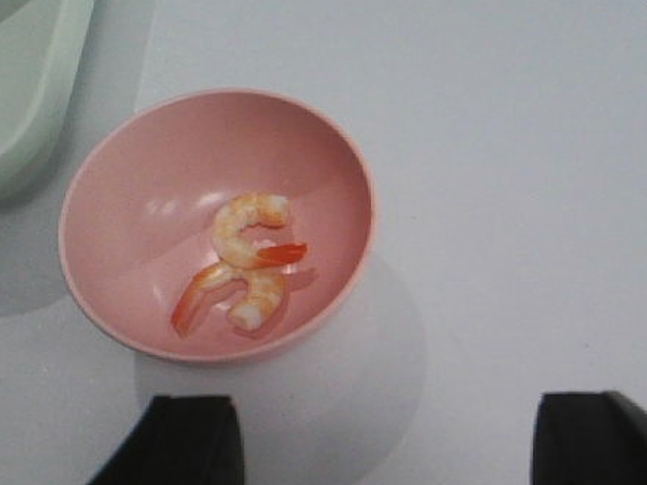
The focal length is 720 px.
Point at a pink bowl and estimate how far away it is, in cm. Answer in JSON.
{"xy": [143, 200], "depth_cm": 34.3}
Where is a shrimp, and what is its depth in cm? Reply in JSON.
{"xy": [253, 208], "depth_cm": 35.8}
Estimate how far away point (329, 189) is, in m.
0.346
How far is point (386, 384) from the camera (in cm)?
33.6
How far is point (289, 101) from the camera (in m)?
0.336
